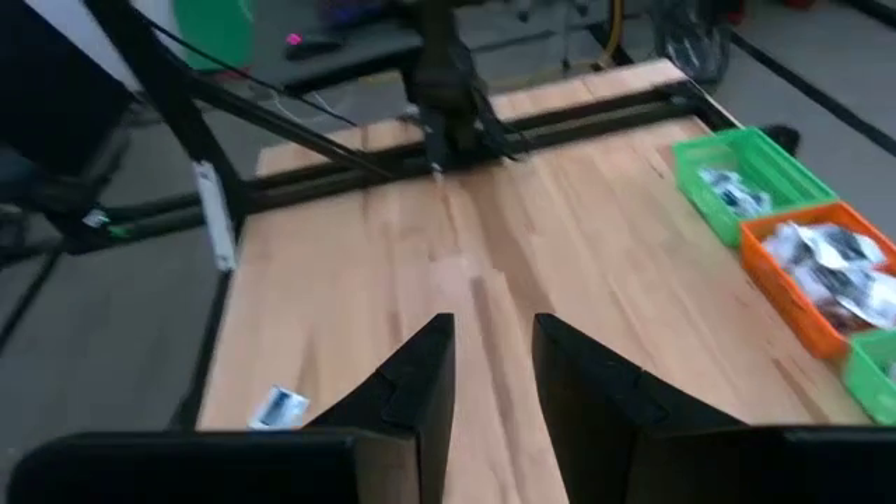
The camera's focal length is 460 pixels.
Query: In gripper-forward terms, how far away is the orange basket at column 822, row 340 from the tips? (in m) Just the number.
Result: 0.255
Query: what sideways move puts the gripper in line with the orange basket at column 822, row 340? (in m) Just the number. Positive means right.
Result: +0.318
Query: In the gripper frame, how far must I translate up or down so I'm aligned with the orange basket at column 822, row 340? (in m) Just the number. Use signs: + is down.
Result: +0.161
